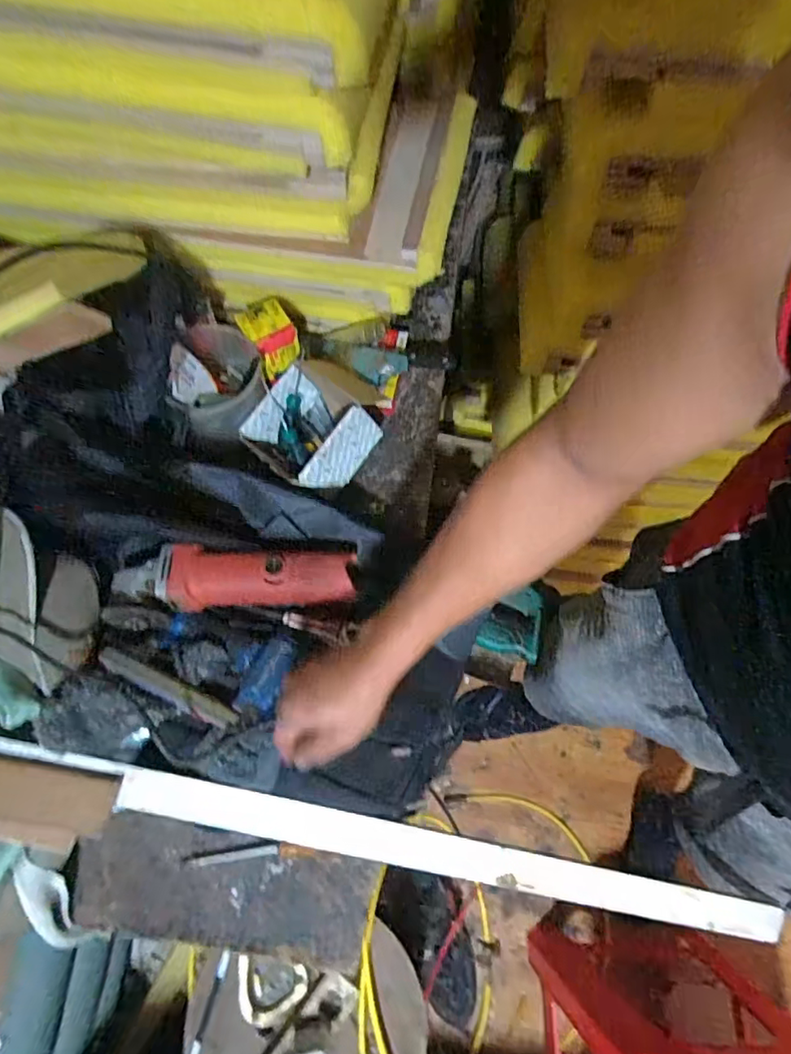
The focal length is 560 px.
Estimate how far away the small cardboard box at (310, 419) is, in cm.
72.8
